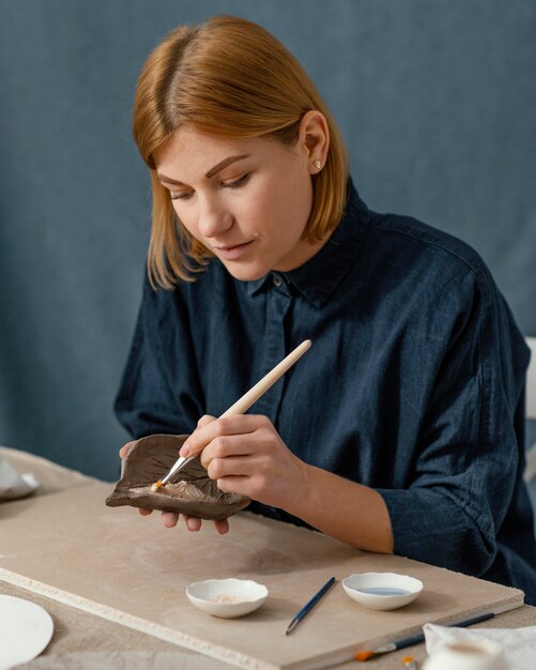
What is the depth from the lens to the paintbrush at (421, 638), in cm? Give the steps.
Edges: (355, 660), (493, 614)
Physical size parallel to the image plane ~ 13.9 cm
Size in the image = sqrt((493 - 355)**2 + (660 - 614)**2) = 145 px
Focal length ~ 1080 px
Distance = focal length * physical size / size in the image = 1080 * 13.9 / 145 = 103.5 cm
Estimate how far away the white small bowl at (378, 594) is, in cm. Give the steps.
Edges: (342, 588), (423, 588)
Physical size parallel to the image plane ~ 8.6 cm
Size in the image = 423 - 342 = 81 px
Distance = focal length * physical size / size in the image = 1080 * 8.6 / 81 = 114.7 cm
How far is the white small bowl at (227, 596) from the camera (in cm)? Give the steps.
Edges: (185, 594), (268, 594)
Physical size parallel to the image plane ~ 8.7 cm
Size in the image = 268 - 185 = 83 px
Distance = focal length * physical size / size in the image = 1080 * 8.7 / 83 = 113.2 cm
